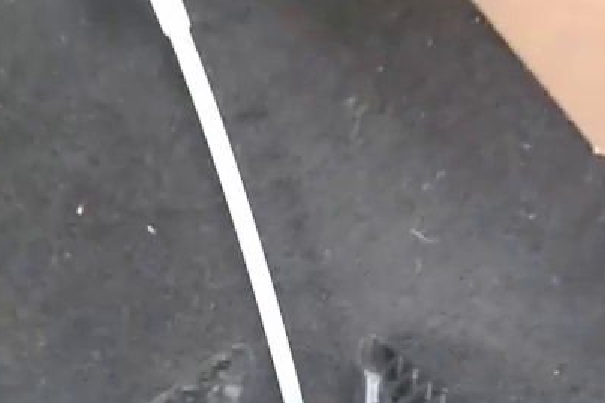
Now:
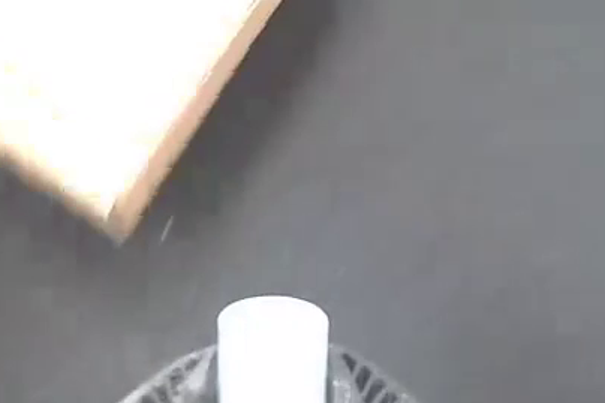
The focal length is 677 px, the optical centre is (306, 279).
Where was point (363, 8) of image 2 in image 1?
out of view
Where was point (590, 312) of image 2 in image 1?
out of view
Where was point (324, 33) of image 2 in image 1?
out of view
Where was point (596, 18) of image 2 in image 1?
out of view
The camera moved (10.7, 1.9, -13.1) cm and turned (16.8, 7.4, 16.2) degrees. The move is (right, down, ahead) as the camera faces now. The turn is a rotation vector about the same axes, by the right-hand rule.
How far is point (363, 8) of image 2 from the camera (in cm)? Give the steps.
Match in image 1: out of view, so can't triangulate
Depth ≈ 29.4 cm
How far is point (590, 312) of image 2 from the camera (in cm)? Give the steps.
Match in image 1: out of view, so can't triangulate
Depth ≈ 29.6 cm
